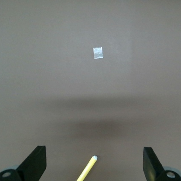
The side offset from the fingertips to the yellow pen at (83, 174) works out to 2.1 inches left.
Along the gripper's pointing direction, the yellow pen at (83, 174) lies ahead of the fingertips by 11.6 inches.
